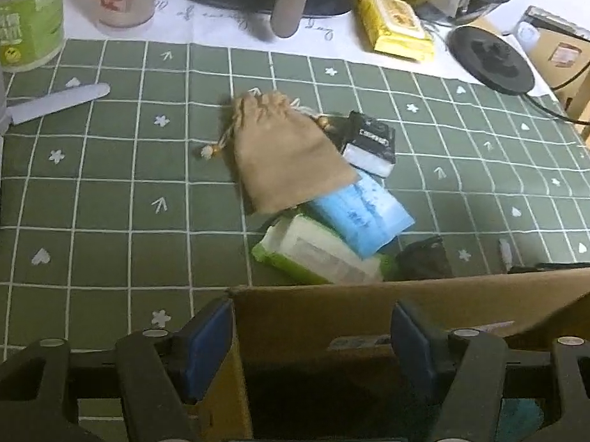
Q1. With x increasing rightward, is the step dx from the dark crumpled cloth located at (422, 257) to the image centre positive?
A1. no

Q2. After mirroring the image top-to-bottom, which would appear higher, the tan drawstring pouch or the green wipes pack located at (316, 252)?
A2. the green wipes pack

